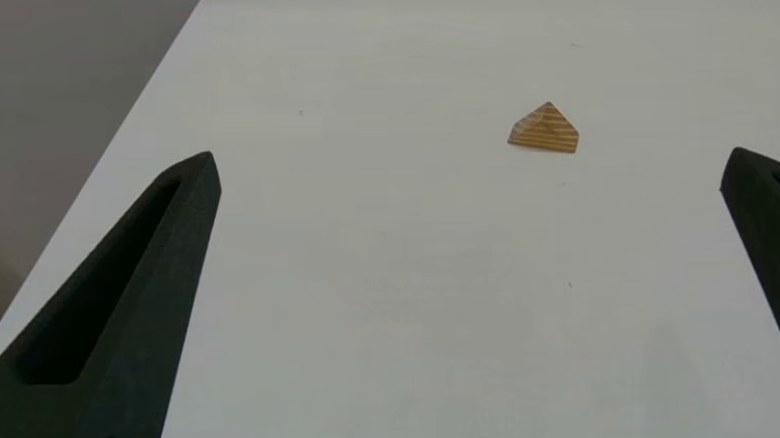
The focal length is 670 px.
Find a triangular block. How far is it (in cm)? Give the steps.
Location: (543, 130)
Opposite edges: (519, 121), (576, 130)
Size in the image = √((576 - 519)² + (130 - 121)²) = 58 px
True size ≈ 4.2 cm
Distance = focal length · true size / size in the image = 670 · 4.2 / 58 = 48.5 cm
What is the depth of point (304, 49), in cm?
60.3
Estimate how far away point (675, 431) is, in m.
0.311
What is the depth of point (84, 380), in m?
0.070
